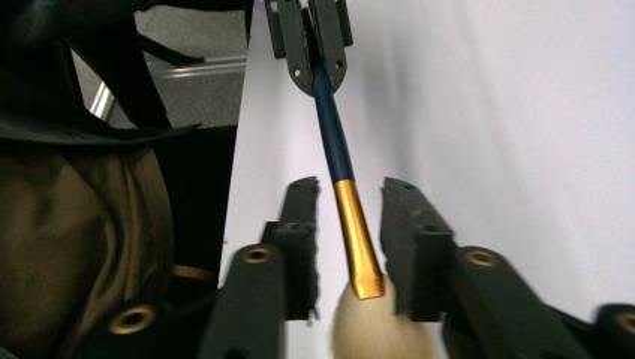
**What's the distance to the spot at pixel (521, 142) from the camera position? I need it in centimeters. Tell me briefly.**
From where the picture was taken, the spot at pixel (521, 142) is about 22.6cm away.

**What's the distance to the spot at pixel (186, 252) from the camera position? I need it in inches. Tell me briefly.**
The spot at pixel (186, 252) appears at a camera distance of 13.6in.

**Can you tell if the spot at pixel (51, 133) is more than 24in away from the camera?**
no

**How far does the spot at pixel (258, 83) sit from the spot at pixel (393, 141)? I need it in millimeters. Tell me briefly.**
The distance from the spot at pixel (393, 141) to the spot at pixel (258, 83) is 128mm.

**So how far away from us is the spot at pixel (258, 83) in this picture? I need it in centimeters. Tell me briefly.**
From where the picture was taken, the spot at pixel (258, 83) is about 28.3cm away.

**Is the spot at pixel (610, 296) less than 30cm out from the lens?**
yes

